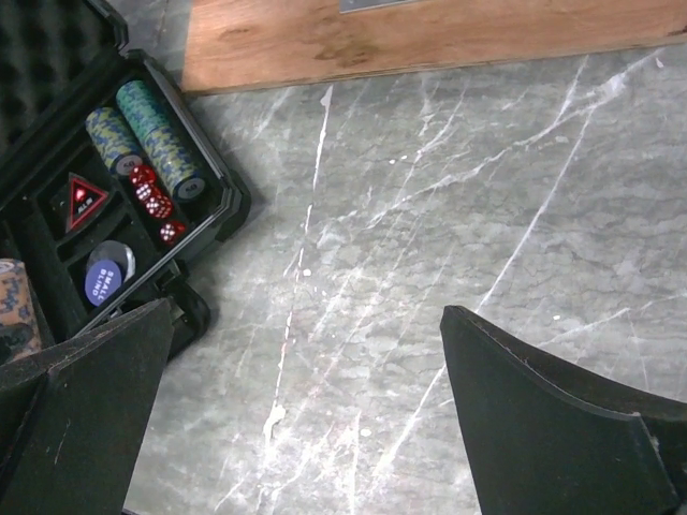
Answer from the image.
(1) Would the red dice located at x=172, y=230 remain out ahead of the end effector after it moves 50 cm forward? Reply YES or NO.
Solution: NO
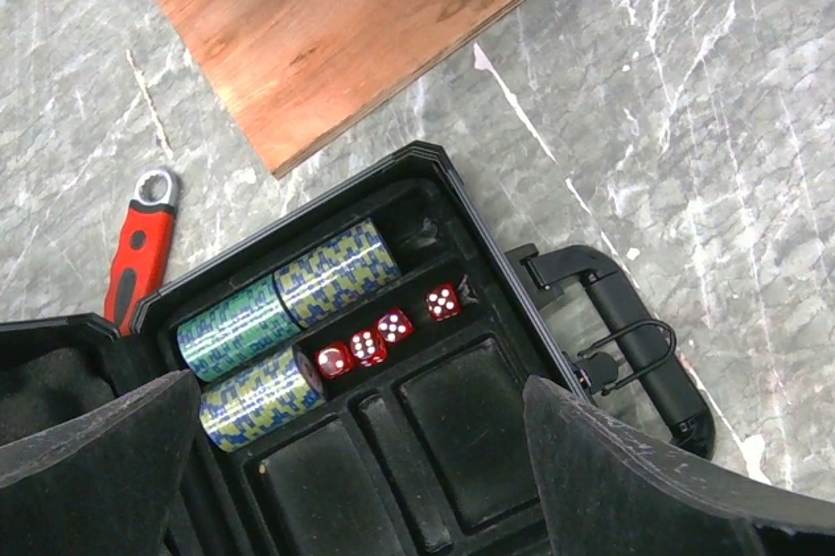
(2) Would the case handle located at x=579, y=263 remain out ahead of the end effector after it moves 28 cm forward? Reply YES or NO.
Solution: NO
